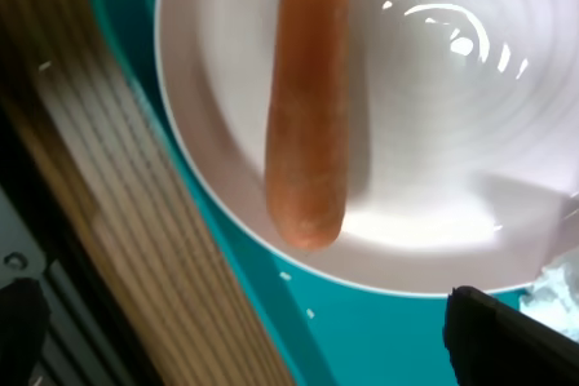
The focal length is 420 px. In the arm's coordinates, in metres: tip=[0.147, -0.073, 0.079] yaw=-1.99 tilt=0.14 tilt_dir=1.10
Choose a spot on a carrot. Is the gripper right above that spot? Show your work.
Carrot: pixel (306, 142)
Where the gripper would land: (267, 181)
Error right in the picture ≈ 0.013 m
Error up in the picture ≈ 0.018 m
Picture right, in the arm's axes = (cos(yaw), sin(yaw)) = (cos(-1.99), sin(-1.99)) = (-0.407, -0.913)
Picture up, in the arm's axes = (-sin(yaw), cos(yaw)) = (0.913, -0.407)
Move = error right × picture right + error up × picture up = 0.013 × (-0.407, -0.913) + 0.018 × (0.913, -0.407) = (0.011, -0.019) m
Target = tip + move = (0.147, -0.073) + (0.011, -0.019) = (0.158, -0.092) m
Distance to move = √(0.011² + (-0.019)²) = 0.022 m
Lined up (within 0.02 m)? 0.022 ≥ 0.02, so no
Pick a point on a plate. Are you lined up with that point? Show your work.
Plate: pixel (505, 20)
Where the gripper would land: (267, 181)
Error right in the picture ≈ 0.075 m
Error up in the picture ≈ 0.053 m
Picture right, in the arm's axes = (cos(yaw), sin(yaw)) = (cos(-1.99), sin(-1.99)) = (-0.407, -0.913)
Picture up, in the arm's axes = (-sin(yaw), cos(yaw)) = (0.913, -0.407)
Move = error right × picture right + error up × picture up = 0.075 × (-0.407, -0.913) + 0.053 × (0.913, -0.407) = (0.018, -0.090) m
Target = tip + move = (0.147, -0.073) + (0.018, -0.090) = (0.165, -0.163) m
Distance to move = √(0.018² + (-0.090)²) = 0.092 m
Lined up (within 0.02 m)? 0.092 ≥ 0.02, so no
